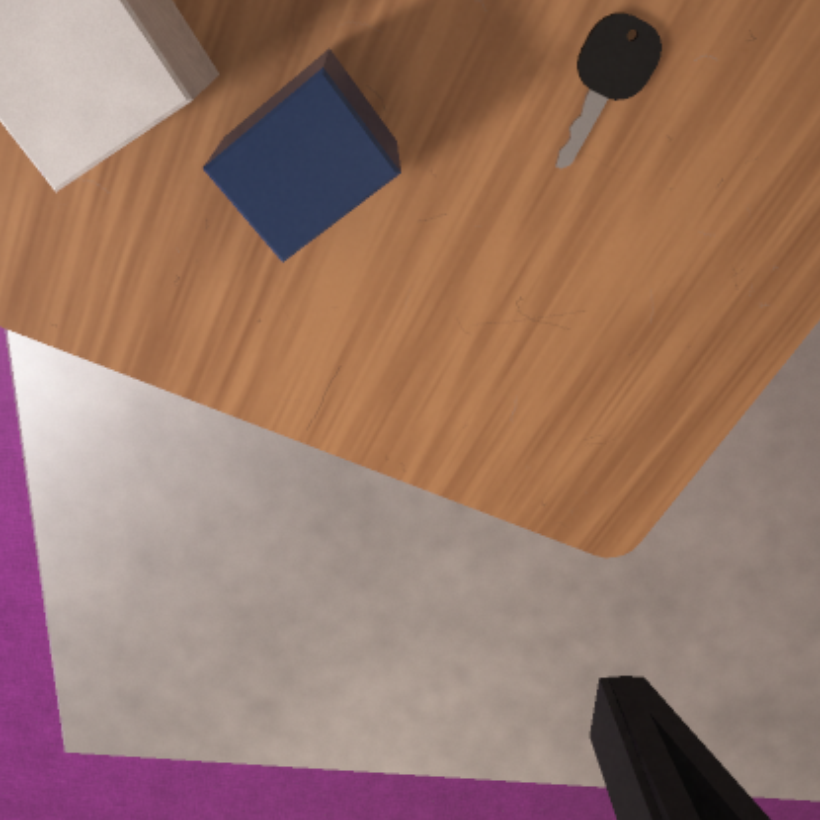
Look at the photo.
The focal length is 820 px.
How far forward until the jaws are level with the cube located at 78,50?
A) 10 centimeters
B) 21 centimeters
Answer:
B
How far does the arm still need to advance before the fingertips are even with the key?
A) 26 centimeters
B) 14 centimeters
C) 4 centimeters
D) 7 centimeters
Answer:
A
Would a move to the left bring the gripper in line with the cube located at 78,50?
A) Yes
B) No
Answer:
A
